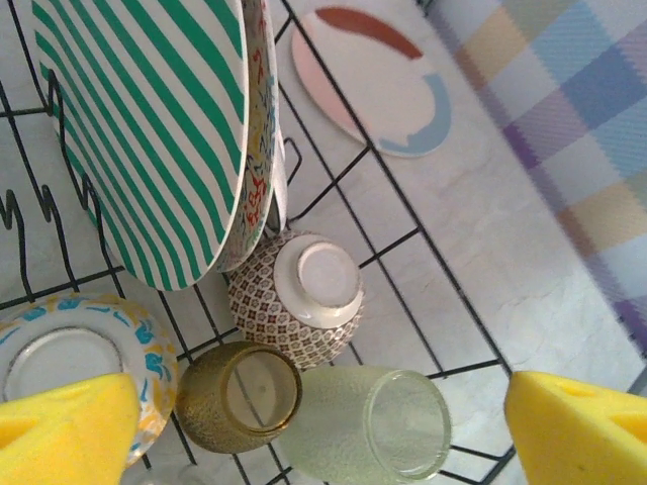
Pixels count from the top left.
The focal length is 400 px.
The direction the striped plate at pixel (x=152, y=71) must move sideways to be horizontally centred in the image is right.
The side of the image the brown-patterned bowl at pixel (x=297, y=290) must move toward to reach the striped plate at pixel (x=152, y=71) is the left.
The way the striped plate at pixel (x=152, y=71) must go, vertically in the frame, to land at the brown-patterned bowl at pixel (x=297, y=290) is down.
